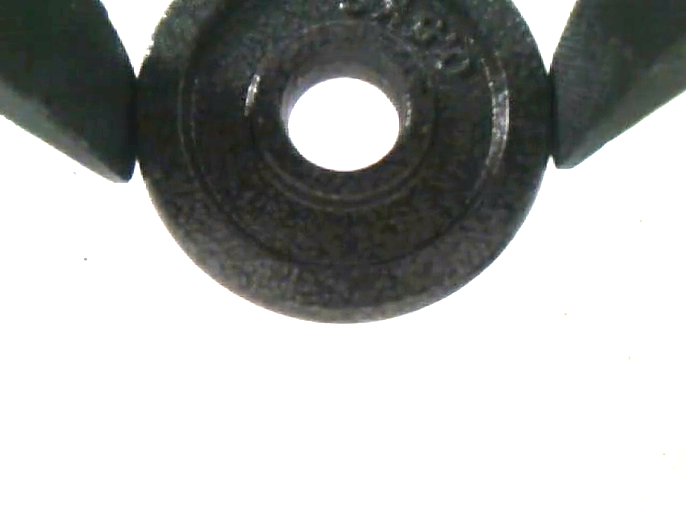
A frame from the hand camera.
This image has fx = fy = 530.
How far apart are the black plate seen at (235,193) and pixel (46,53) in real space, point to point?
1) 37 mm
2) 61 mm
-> 1
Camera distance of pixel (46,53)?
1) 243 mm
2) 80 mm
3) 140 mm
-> 2
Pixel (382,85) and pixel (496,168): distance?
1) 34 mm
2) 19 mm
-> 1
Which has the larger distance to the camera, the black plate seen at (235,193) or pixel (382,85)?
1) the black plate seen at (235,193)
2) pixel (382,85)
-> 1
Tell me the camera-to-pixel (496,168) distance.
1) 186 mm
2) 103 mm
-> 2
